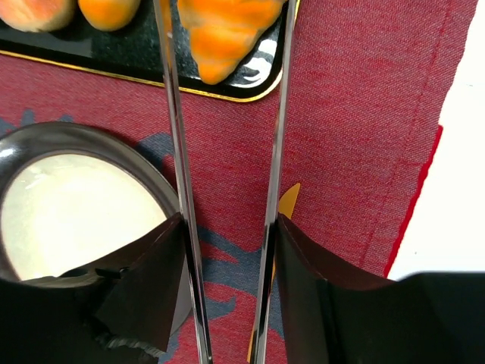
1. Does the distance from the fingertips to the plate at pixel 125,53, in a straight line, come to more than 5 inches?
yep
2. Pick the plate at pixel 125,53 as your reference: is the croissant at pixel 224,28 to the left or to the right in the frame?
right
